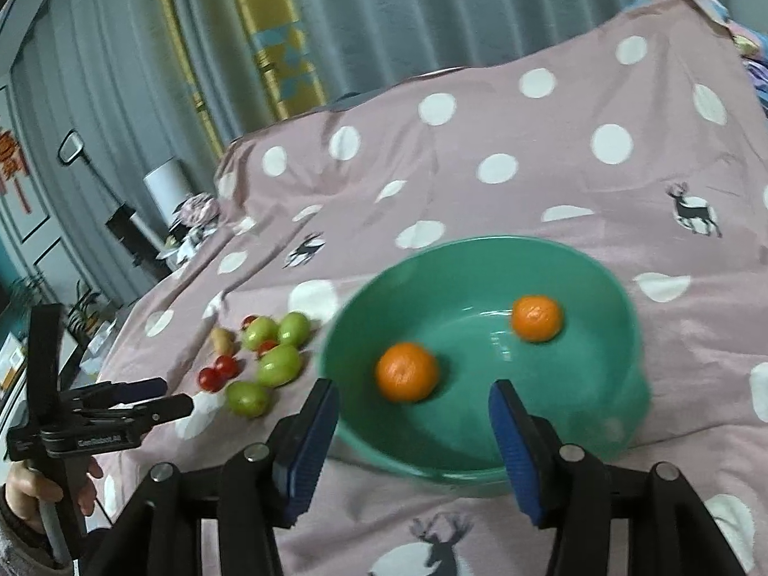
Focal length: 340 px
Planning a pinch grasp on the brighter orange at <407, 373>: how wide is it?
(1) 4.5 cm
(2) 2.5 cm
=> (1) 4.5 cm
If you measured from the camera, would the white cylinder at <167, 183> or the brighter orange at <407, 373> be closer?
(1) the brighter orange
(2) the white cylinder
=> (1) the brighter orange
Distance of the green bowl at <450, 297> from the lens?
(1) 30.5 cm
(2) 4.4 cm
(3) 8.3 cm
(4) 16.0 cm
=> (1) 30.5 cm
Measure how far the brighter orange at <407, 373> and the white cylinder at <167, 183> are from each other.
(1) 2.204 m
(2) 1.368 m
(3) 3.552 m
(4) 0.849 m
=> (2) 1.368 m
